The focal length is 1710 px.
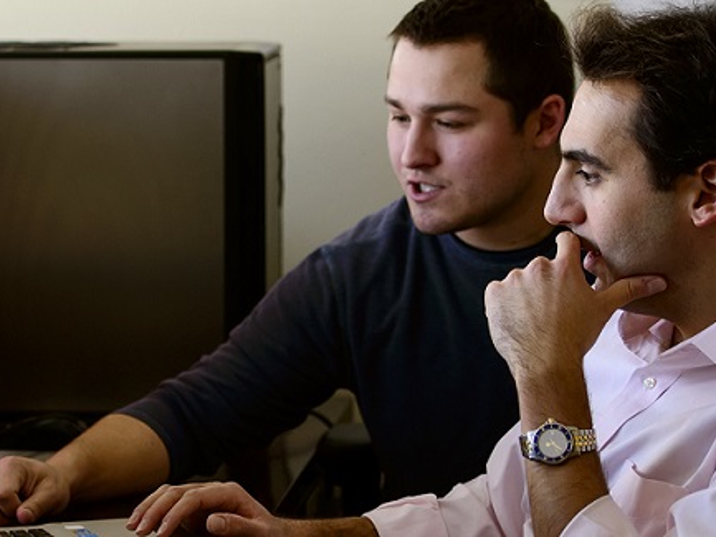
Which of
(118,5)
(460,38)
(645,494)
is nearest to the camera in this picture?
(645,494)

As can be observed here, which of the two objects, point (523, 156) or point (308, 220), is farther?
point (308, 220)

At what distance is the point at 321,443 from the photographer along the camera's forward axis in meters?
2.17

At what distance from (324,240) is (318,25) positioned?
316 mm

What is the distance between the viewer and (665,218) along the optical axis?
1522 millimetres

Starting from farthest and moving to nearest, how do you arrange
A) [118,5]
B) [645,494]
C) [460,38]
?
[118,5] > [460,38] > [645,494]

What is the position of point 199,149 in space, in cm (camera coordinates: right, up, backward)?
(-20, 15, -214)

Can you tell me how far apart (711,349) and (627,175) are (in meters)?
0.17

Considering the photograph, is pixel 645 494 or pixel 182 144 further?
pixel 182 144

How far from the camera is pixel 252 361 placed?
6.71ft

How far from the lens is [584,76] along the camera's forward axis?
63.1 inches

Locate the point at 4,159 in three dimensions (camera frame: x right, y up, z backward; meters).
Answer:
(-0.45, 0.14, -2.16)

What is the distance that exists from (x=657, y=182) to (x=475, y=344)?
22.8 inches

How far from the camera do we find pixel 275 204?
229cm

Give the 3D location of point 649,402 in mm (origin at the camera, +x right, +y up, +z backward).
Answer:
(274, -126, -1620)

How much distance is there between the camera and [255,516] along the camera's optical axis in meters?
1.66

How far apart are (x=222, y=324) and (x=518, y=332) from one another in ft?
2.29

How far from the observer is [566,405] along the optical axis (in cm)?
152

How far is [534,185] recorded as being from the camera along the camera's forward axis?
206cm

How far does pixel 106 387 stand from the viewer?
2.22 m

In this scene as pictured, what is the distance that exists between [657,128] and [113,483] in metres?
0.73

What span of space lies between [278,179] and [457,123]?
14.4 inches

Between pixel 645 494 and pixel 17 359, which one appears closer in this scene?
pixel 645 494
